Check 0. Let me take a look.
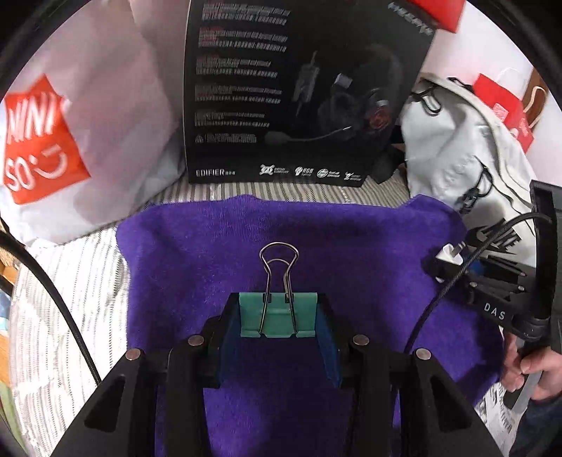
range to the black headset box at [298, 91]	144 mm
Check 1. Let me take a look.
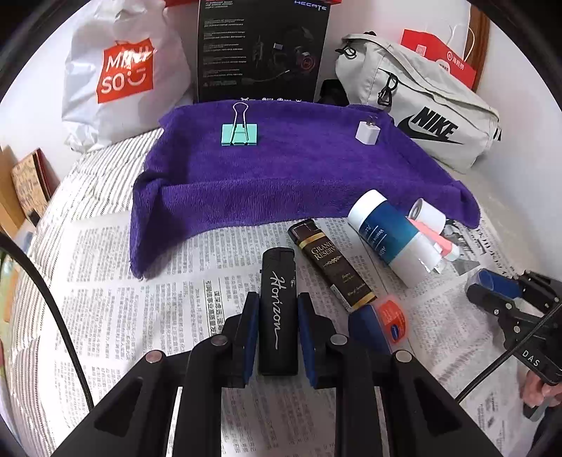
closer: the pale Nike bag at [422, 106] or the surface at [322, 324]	The surface at [322, 324]
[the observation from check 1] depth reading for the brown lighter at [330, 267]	136 mm
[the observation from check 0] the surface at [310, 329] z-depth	110 mm
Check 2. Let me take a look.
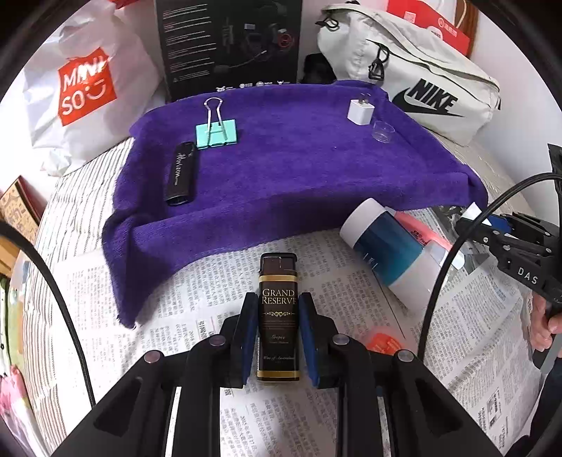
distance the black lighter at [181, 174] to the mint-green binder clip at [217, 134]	65 mm
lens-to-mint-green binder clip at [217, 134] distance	195 mm
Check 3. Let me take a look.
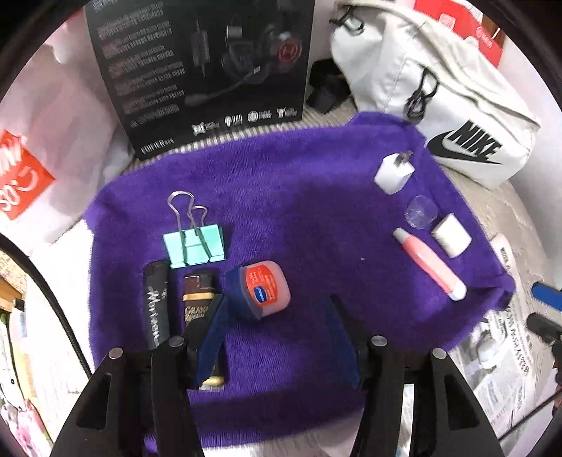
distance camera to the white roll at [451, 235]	143 mm
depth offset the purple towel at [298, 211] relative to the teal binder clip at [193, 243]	32 mm
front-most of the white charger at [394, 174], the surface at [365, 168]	The white charger at [394, 174]
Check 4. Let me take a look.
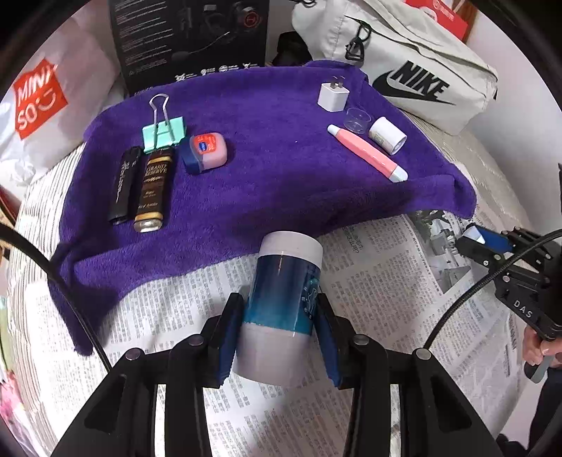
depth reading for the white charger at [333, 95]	191 mm
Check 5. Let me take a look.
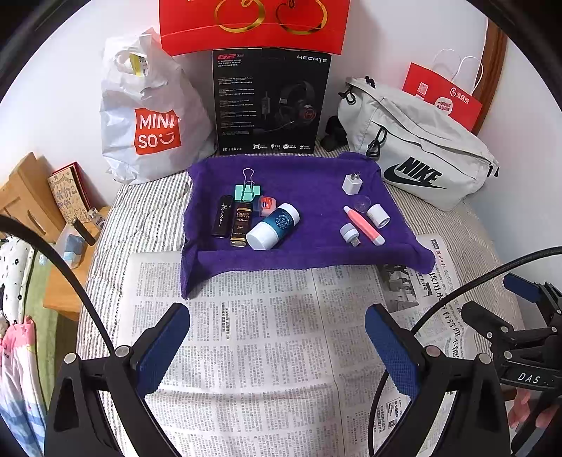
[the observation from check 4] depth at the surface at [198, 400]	49 mm
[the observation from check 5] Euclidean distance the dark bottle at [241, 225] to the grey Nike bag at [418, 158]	354 mm
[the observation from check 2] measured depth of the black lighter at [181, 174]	164 mm
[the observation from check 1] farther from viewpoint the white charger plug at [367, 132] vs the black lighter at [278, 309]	The white charger plug
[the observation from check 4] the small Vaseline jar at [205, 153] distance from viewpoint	144 mm
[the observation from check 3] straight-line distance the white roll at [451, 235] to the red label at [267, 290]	162 mm
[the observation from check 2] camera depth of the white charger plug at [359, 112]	225 mm
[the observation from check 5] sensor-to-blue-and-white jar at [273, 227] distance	278 mm
